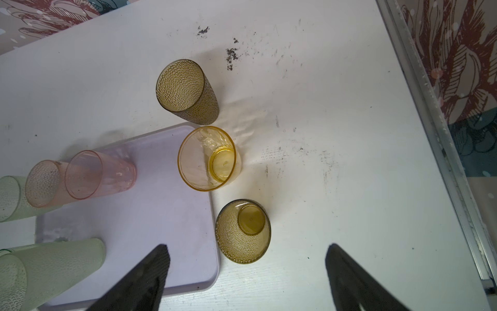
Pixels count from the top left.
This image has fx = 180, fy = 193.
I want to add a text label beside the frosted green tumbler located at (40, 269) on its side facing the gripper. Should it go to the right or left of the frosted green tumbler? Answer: right
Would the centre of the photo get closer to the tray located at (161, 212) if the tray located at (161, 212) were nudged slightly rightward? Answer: yes
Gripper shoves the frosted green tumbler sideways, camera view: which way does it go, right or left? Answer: left
